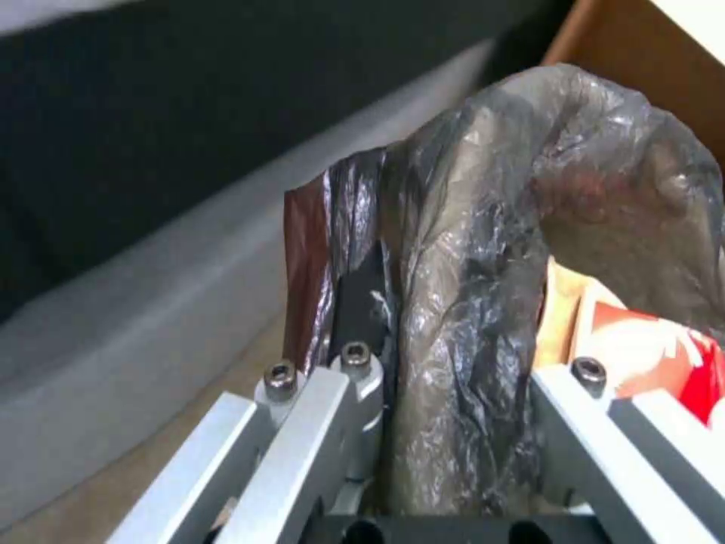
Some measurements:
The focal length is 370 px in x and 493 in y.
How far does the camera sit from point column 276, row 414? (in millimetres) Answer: 92 mm
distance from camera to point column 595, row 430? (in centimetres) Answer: 7.0 cm
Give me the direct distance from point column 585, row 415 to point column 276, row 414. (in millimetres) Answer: 69 mm
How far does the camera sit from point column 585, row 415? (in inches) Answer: 2.9 in
